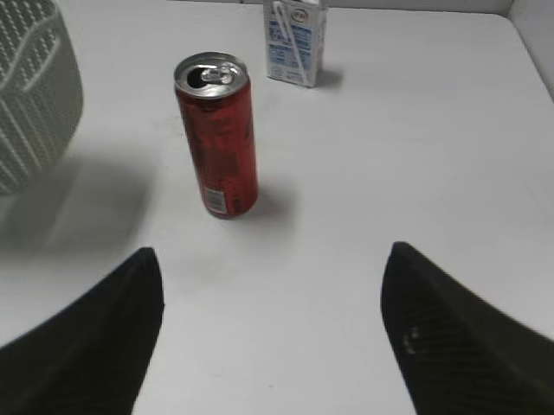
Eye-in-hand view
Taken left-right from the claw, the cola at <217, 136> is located 3.8 cm to the left.
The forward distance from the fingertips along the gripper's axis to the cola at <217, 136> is 20.0 cm.
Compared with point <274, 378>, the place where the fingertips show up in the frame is higher.
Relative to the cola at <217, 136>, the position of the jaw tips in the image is lower.
